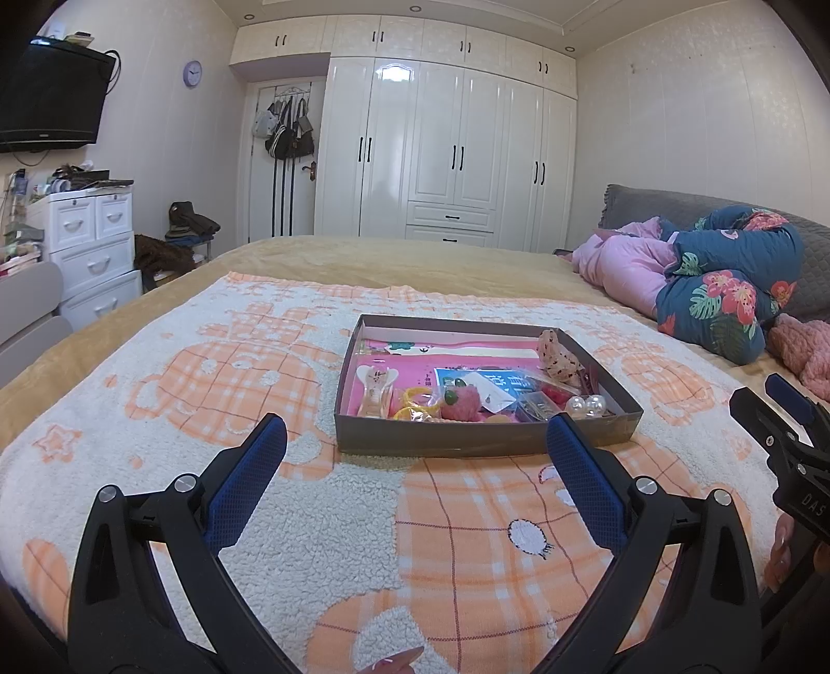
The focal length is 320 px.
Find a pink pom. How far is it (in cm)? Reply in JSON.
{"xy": [461, 405], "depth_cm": 28.0}
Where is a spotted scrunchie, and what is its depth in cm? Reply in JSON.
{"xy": [558, 357], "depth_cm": 35.0}
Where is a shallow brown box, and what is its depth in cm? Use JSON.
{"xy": [467, 443], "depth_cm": 24.5}
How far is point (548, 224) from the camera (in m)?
2.712
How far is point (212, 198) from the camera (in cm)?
228.5
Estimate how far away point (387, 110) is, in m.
2.221
